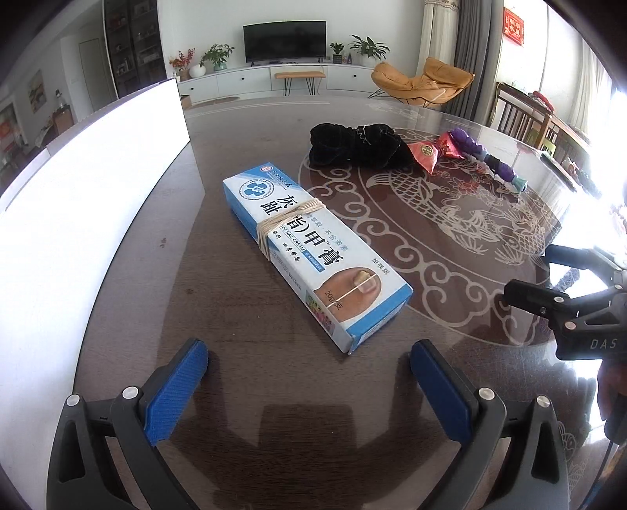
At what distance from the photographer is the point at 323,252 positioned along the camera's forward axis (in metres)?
0.13

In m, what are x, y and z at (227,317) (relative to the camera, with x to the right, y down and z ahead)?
(-0.046, 0.026, 0.133)

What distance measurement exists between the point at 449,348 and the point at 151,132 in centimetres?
32.4

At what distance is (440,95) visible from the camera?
1202 millimetres

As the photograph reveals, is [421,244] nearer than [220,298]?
No

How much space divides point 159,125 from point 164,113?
2.1cm

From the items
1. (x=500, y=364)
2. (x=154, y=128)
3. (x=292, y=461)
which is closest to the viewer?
(x=292, y=461)

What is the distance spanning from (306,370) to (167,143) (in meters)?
0.29

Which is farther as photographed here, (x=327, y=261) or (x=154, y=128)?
(x=154, y=128)

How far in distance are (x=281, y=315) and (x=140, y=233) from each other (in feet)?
0.50

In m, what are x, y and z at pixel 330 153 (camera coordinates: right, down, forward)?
(0.023, -0.113, 0.211)

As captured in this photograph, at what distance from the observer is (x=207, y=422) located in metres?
0.10

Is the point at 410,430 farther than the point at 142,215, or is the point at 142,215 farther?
the point at 142,215

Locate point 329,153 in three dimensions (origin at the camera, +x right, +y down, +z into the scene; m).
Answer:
(0.022, -0.113, 0.211)

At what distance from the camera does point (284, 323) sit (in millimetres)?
131

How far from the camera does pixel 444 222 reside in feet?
0.60

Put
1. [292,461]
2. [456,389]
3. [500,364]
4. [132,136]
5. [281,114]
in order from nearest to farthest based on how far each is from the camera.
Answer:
[456,389] → [292,461] → [500,364] → [132,136] → [281,114]

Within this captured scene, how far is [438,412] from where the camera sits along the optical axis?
75 mm

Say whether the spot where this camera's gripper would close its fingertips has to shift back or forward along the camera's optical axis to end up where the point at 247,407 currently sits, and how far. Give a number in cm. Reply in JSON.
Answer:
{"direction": "back", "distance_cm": 2.7}

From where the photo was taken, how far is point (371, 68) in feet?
5.78

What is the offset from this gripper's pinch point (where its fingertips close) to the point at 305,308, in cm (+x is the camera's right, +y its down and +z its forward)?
(0.0, -1.4, 0.6)

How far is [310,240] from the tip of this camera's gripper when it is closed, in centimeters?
5.2

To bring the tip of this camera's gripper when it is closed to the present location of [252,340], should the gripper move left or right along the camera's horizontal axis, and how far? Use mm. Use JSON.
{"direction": "left", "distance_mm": 29}

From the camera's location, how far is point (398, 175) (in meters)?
0.22

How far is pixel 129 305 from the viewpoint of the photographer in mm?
136

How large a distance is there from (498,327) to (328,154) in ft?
0.68
